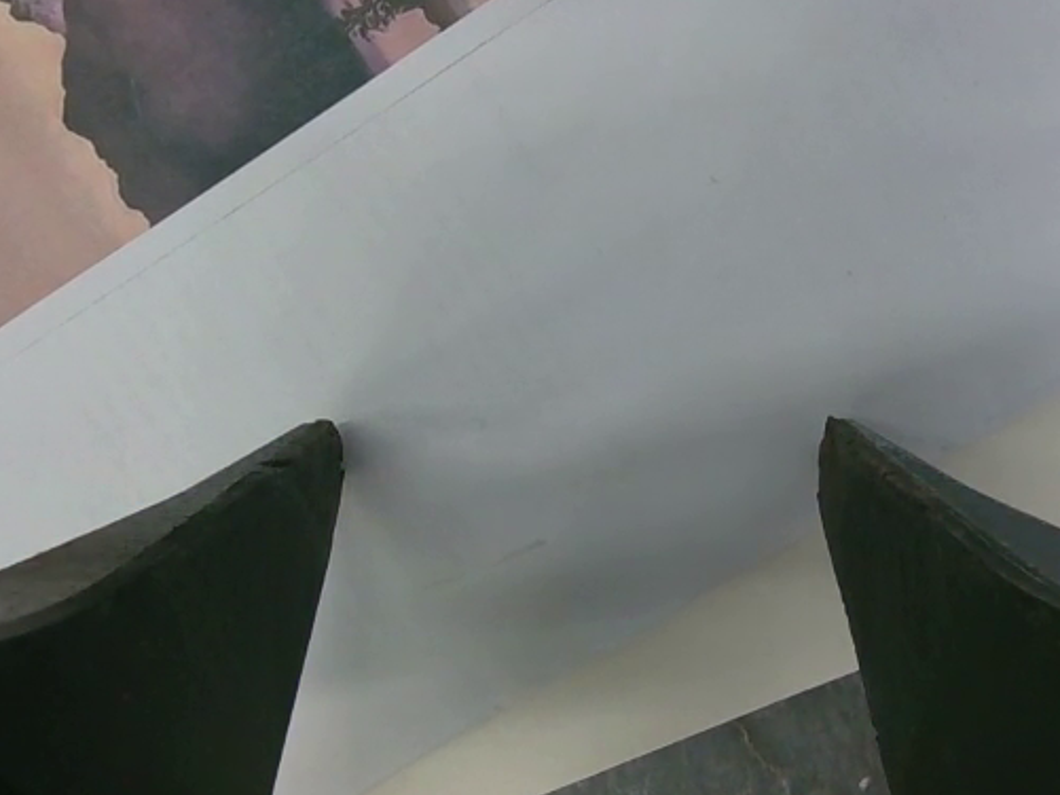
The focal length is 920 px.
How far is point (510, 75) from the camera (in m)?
0.145
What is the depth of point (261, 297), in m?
0.149
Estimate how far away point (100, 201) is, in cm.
15.0
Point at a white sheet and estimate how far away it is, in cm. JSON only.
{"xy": [953, 94], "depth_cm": 14.2}
